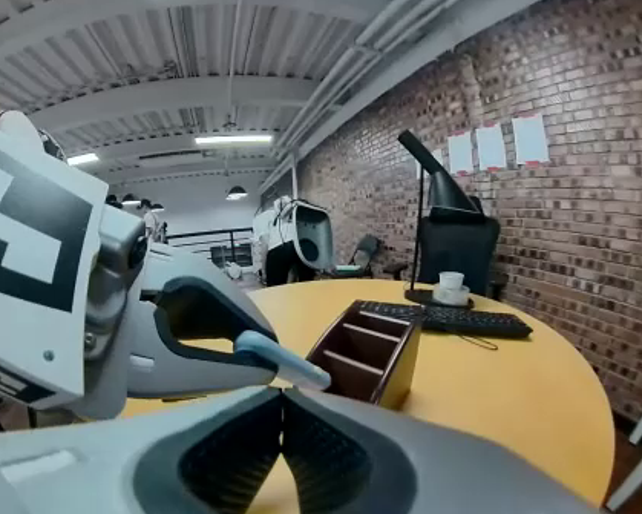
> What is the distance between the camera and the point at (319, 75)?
Looks like 2.90 metres.
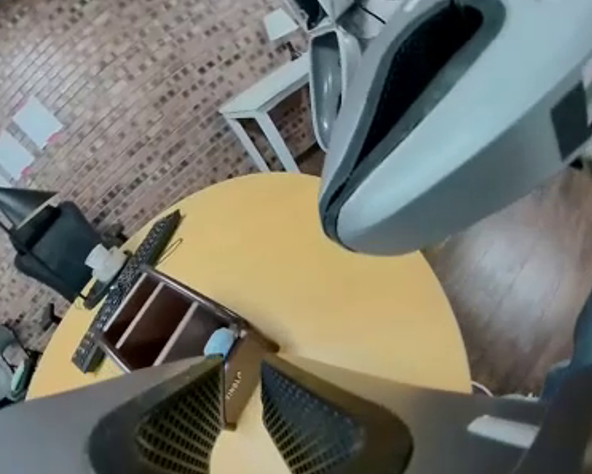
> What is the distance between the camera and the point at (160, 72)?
Looks like 1.24 metres.
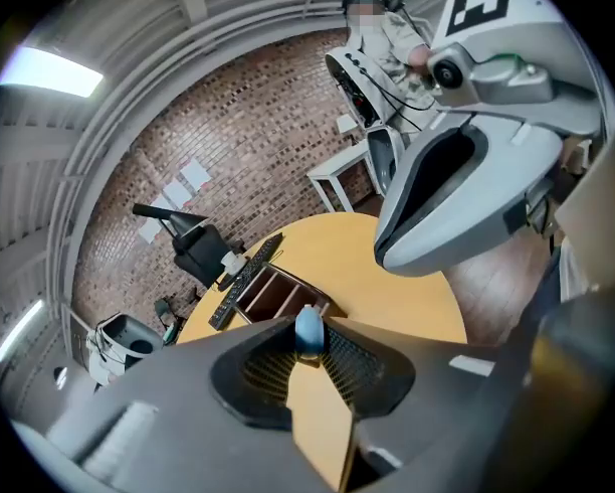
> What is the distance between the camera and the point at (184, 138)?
Looks like 1.14 metres.
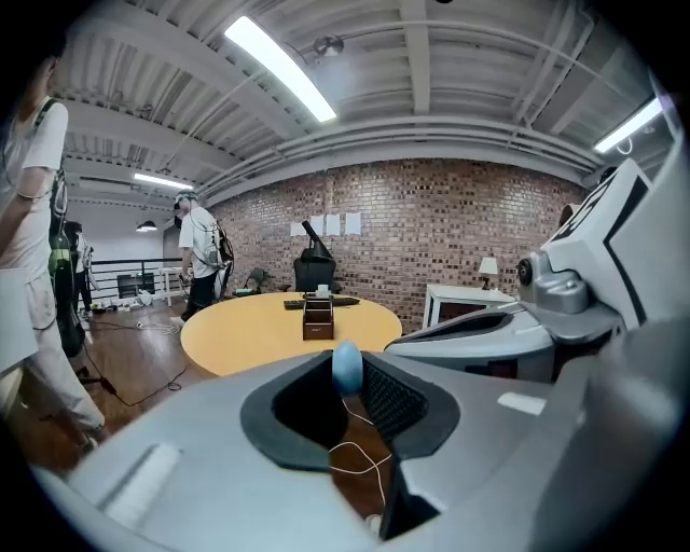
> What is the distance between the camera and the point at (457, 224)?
Looks like 1.75 metres.
